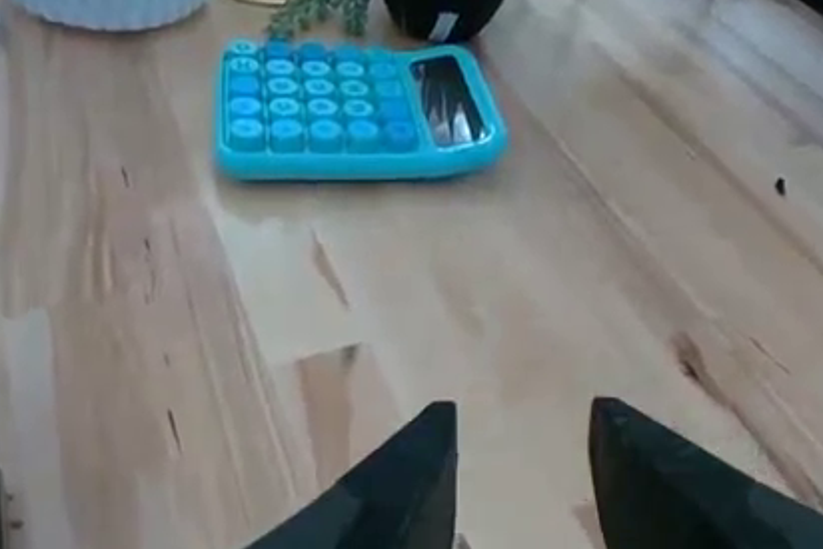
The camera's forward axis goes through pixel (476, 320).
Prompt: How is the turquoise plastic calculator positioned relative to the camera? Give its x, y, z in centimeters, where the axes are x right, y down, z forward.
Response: (-7.5, -11.0, 34.2)

